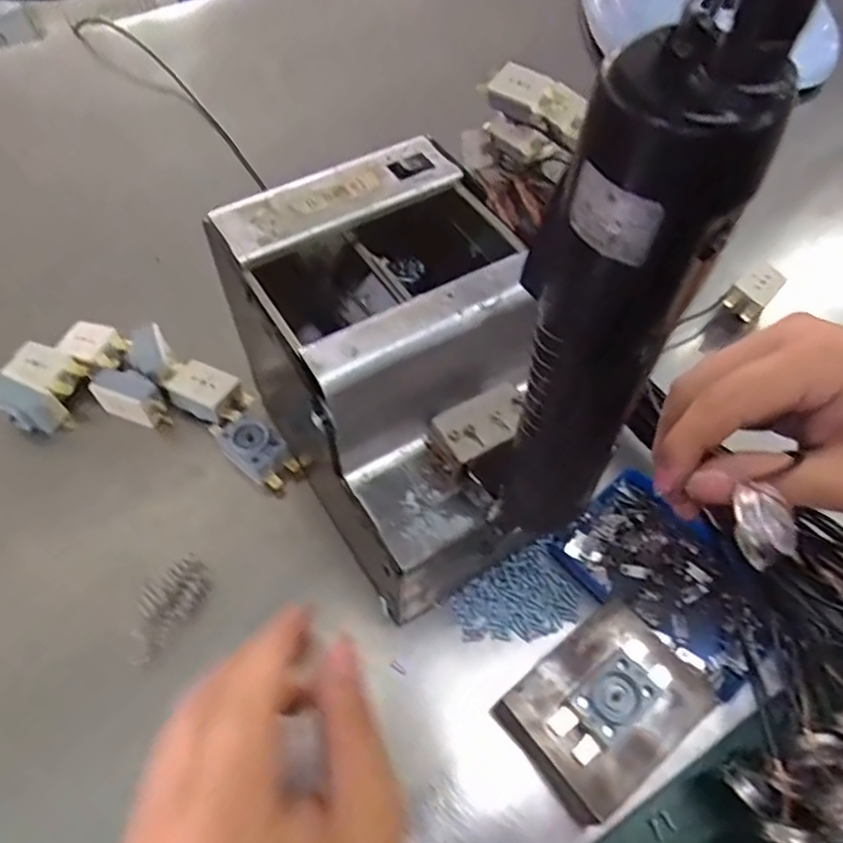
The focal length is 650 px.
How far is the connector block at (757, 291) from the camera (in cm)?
44.1
